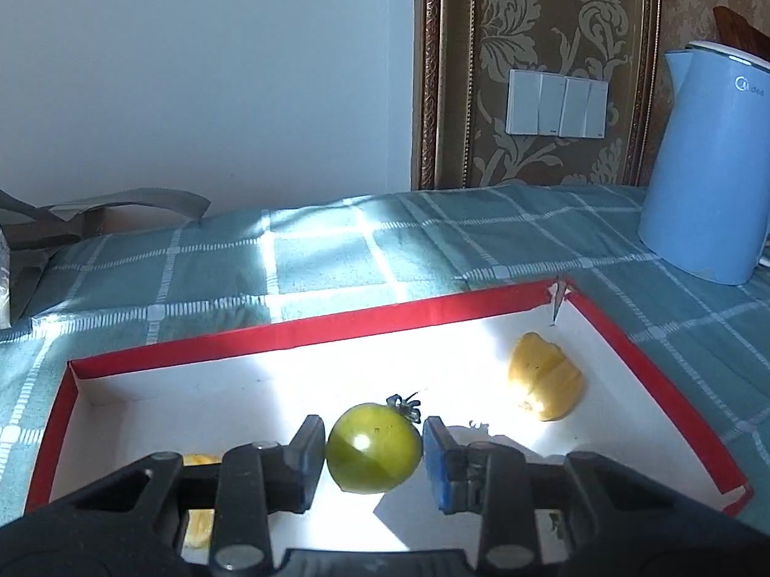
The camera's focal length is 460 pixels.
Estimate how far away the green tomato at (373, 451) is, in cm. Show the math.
Actual size: about 2.9 cm
Endpoints: (370, 402), (376, 494)
Size in the image = sqrt((376 - 370)^2 + (494 - 402)^2) = 92 px
Distance from the camera = focal length * actual size / size in the image = 460 * 2.9 / 92 = 14.5 cm
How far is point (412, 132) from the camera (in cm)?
53.4
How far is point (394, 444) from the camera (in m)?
0.134
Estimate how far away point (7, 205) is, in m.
0.272
